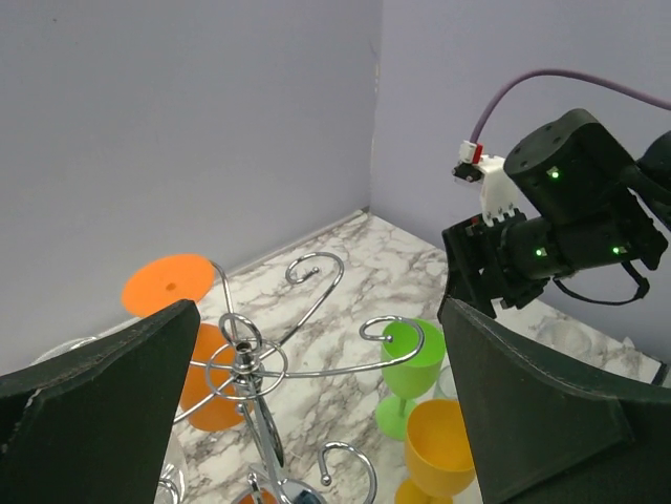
| forward distance from the jaw tips along the approach axis to the rack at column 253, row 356 | 4.8 cm |
| the rack left or right of hand | left |
